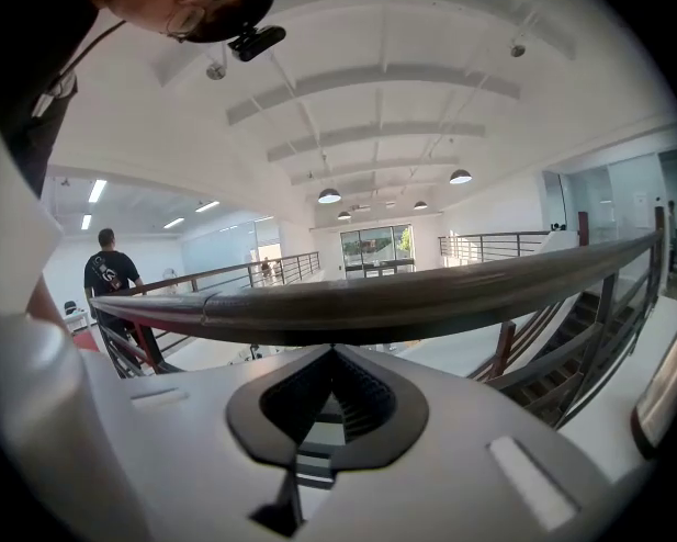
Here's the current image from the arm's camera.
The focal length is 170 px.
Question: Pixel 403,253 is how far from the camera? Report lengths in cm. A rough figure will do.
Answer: 712 centimeters

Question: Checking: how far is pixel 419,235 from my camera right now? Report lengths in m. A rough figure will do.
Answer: 6.71 meters

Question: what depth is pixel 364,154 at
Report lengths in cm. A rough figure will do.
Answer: 377 centimeters

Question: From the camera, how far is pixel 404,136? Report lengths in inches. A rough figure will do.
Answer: 112 inches

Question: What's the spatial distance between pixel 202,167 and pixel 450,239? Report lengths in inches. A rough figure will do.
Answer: 291 inches

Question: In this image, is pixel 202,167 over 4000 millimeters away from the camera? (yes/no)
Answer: no

